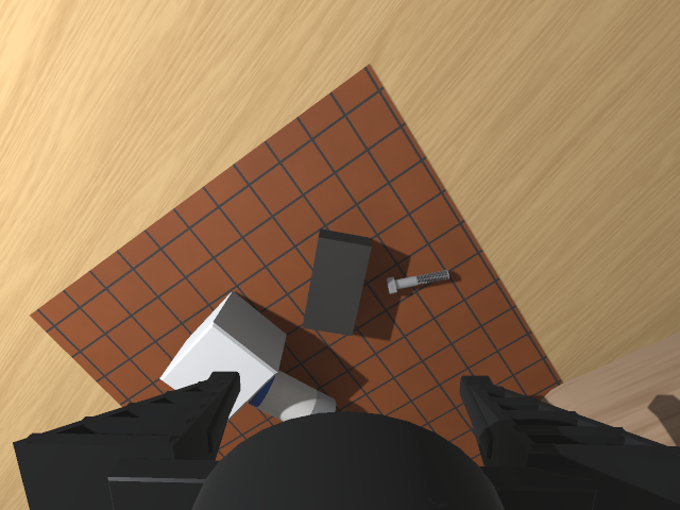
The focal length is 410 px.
Please compute the straight-line distance between the block near [337, 282] and pixel [584, 182]. about 6.1 inches
The bolt near [415, 281] — depth? about 9.6 inches
How far away does the battery near [290, 398] sit from the point where this was shot? about 9.8 inches
I'd like the distance from the camera to the block near [337, 282]. about 9.0 inches
Camera-to-pixel [498, 326] range? about 10.3 inches
Please verify whether the lens is less than 25 inches from pixel [124, 313]. yep
